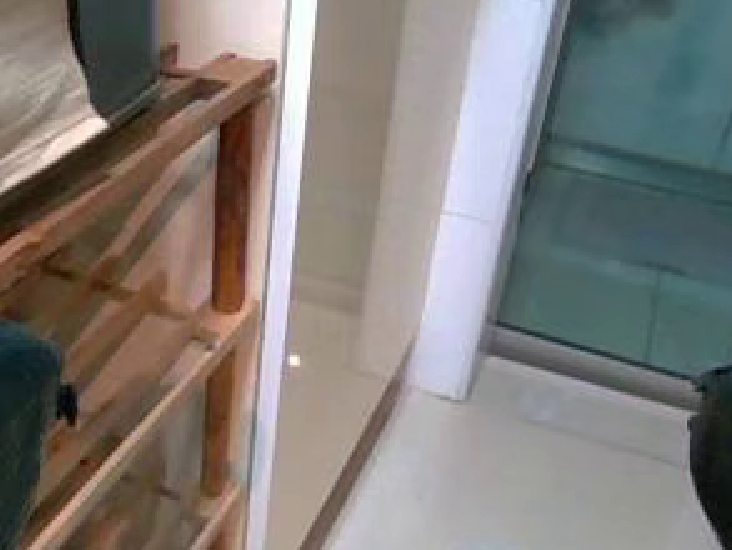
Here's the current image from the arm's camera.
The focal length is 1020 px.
Locate the wooden rack and estimate the distance from the camera (meters). (Use null if it's out of view.)
Answer:
(173, 303), 0.708 meters
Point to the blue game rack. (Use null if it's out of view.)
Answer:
null
How far into the scene is the spot at (470, 431), counting from the camera, in meters?
Answer:
1.292
